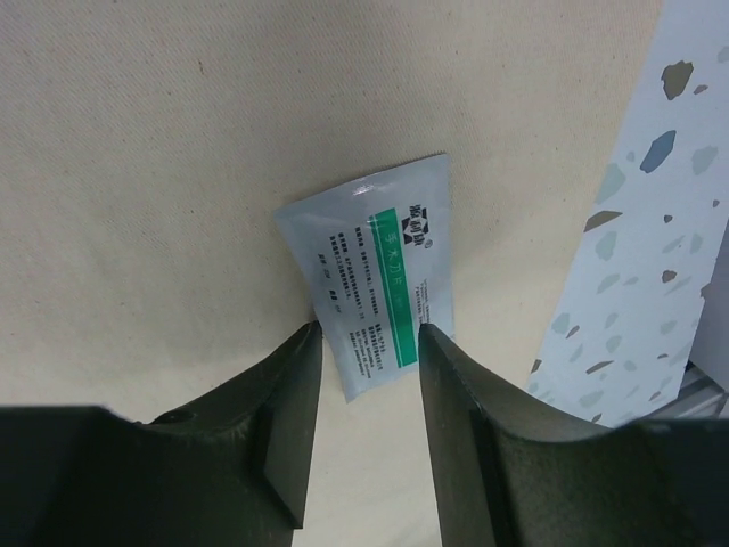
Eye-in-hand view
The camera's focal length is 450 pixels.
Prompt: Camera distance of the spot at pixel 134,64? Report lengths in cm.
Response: 9

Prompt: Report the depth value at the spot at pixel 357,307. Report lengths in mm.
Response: 148

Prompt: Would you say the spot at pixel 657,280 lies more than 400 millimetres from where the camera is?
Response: No

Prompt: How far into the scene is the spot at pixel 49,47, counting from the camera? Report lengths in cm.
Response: 8

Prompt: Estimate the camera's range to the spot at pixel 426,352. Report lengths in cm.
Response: 13

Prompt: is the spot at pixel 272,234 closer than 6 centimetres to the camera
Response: No

